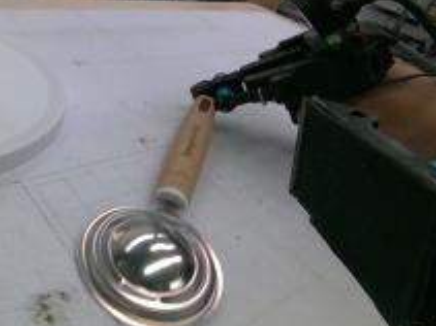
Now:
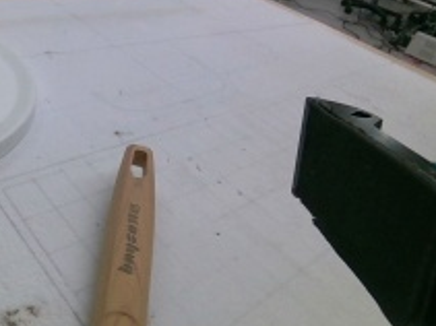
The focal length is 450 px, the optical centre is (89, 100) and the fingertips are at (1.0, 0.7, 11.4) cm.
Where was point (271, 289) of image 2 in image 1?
[289, 292]
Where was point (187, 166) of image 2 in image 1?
[208, 174]
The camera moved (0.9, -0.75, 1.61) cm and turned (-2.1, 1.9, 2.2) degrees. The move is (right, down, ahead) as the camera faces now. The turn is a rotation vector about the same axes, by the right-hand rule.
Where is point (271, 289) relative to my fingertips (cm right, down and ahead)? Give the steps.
Same point in image 1: (289, 292)
Lens distortion: small
Without the rotation = (289, 292) rotated by (2.1, -1.9, -2.2) degrees = (275, 263)
Shift in y = 263 - 289 = -26 px
Pixels from centre = 263 - 100 = 163 px
Depth = (focal length · move down - pixels from centre · move ahead) / shift = (450 · (-0.75) - 163 · 1.61) / (-26) = (-337.5 - 262.43) / (-26) = -599.93 / (-26) = 23.1 cm
Right of the camera ≈ 9.5 cm
Down from the camera ≈ 9.8 cm
From the fingertips = (right, down, depth) - fingertips = (9.5, 9.8, 23.1) - (1.0, 0.7, 11.4) = (8.5, 9.1, 11.7) cm
Between the fingers? no
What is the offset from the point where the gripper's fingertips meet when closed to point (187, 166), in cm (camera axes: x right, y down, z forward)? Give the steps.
Same point in image 1: (208, 174)
Lens distortion: small
Without the rotation = (208, 174) rotated by (2.1, -1.9, -2.2) degrees = (194, 152)
Shift in y = 152 - 166 = -14 px
Pixels from centre = 152 - 100 = 52 px
Depth = (focal length · move down - pixels from centre · move ahead) / shift = (450 · (-0.75) - 52 · 1.61) / (-14) = (-337.5 - 83.72) / (-14) = -421.22 / (-14) = 30.1 cm
Right of the camera = (x - centre x) · depth / focal length = (187 - 89) · 30.1 / 450 = 6.6 cm
Down from the camera = (y - centre y) · depth / focal length = (166 - 100) · 30.1 / 450 = 4.4 cm
From the fingertips = (right, down, depth) - fingertips = (6.6, 4.4, 30.1) - (1.0, 0.7, 11.4) = (5.6, 3.7, 18.7) cm
Between the fingers? no
